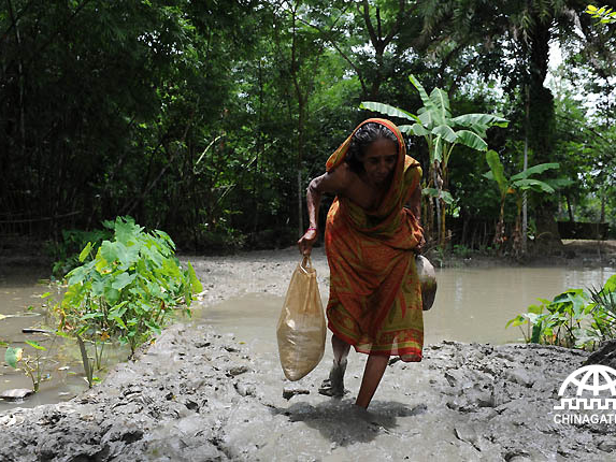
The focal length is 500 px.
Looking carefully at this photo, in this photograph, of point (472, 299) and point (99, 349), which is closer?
point (99, 349)

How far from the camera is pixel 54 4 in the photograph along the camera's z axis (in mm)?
7431

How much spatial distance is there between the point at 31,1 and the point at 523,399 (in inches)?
315

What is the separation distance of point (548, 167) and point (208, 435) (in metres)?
10.4

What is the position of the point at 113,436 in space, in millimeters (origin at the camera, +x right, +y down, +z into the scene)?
(-752, 795, 1918)

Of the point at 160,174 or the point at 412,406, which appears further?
the point at 160,174

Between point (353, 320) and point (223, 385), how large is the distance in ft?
2.82

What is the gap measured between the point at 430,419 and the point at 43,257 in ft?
25.2

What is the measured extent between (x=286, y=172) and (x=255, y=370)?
1142cm

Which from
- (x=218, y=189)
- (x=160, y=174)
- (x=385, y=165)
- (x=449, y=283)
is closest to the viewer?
(x=385, y=165)

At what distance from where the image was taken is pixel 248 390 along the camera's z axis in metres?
2.71

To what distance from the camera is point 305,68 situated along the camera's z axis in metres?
13.7

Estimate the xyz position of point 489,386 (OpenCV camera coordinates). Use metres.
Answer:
(1.02, 0.88, 2.79)

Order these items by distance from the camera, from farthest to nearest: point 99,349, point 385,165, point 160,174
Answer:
point 160,174 → point 99,349 → point 385,165

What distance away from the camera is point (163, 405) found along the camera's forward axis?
238 centimetres

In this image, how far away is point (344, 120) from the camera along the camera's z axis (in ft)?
47.2

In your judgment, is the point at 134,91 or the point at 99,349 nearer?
the point at 99,349

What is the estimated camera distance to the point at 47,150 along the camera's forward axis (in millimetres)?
8567

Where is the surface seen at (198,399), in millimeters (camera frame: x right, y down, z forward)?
(-559, 858, 2530)

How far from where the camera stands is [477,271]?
389 inches

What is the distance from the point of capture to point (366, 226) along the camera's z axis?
248cm

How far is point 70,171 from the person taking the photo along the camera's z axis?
8.90 m

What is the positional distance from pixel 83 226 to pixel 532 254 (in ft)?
33.8
